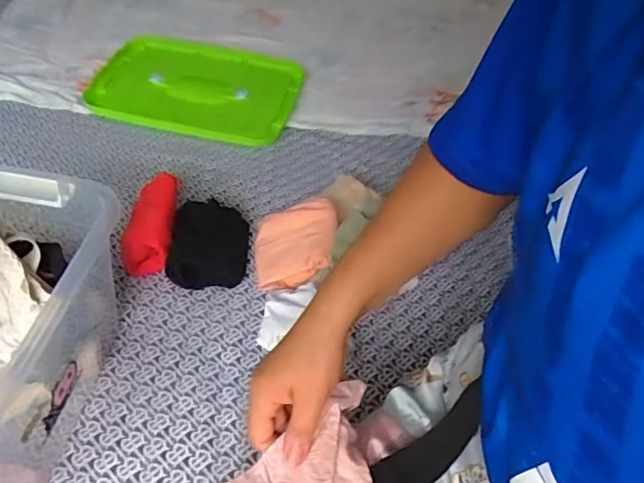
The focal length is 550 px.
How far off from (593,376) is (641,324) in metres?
0.033

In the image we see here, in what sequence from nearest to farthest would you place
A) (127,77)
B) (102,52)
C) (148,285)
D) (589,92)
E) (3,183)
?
1. (589,92)
2. (3,183)
3. (148,285)
4. (127,77)
5. (102,52)

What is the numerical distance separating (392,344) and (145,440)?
0.287 metres

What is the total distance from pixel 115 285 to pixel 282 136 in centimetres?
38.7

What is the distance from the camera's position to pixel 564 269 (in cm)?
25.4

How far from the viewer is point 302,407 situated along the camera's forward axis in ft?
1.357

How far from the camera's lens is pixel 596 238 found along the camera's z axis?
23.8cm

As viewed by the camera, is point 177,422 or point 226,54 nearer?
point 177,422

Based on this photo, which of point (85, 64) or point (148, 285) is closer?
point (148, 285)

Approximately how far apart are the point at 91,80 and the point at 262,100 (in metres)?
0.298

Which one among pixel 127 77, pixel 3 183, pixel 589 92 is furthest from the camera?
pixel 127 77

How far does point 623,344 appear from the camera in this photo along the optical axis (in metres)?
0.228

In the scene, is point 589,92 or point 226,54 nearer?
point 589,92

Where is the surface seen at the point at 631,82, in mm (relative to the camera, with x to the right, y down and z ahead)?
(124, -64, 226)

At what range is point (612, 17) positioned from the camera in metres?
0.227

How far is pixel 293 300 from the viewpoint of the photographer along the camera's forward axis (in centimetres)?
63.6

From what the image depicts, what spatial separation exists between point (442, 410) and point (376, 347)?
8.08 inches

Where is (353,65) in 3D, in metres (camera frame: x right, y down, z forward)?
(0.063, -0.352, 1.108)

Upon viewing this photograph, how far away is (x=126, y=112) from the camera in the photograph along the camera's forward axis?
878mm

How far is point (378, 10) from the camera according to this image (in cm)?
125.3

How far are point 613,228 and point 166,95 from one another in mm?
838

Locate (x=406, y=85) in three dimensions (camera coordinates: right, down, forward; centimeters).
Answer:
(16.0, -29.7, 105.6)

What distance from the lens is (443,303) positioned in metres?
0.690
